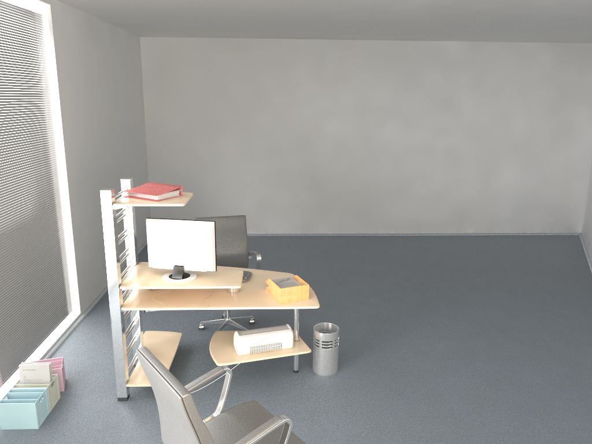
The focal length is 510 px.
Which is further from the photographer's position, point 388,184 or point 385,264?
point 388,184

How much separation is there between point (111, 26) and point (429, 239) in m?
5.42

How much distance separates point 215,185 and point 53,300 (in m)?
3.71

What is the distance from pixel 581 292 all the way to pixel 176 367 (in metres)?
4.62

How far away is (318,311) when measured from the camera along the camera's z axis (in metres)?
5.33

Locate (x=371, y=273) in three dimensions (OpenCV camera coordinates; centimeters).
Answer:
(96, 66, 650)

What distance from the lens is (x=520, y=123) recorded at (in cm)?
798

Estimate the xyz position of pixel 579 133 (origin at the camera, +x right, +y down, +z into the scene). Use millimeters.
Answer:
(4453, -1394, 8051)

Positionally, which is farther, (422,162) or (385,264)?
(422,162)

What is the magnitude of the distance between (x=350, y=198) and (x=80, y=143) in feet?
14.1

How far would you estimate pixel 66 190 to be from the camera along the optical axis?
483cm

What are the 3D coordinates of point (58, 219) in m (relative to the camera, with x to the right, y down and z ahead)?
(-2.21, -0.02, 4.77)

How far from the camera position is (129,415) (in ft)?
11.7

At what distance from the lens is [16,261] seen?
3980mm

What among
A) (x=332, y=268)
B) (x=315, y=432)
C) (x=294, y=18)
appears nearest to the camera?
(x=315, y=432)

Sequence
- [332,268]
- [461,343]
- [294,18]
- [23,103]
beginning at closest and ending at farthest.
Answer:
[23,103] → [461,343] → [294,18] → [332,268]

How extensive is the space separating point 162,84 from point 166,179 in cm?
143

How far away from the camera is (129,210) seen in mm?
3886

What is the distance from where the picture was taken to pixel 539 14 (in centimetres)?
513

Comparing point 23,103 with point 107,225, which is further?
point 23,103

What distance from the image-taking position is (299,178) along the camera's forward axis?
8.03 metres

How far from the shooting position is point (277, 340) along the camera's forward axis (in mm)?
3891

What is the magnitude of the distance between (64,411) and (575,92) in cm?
804
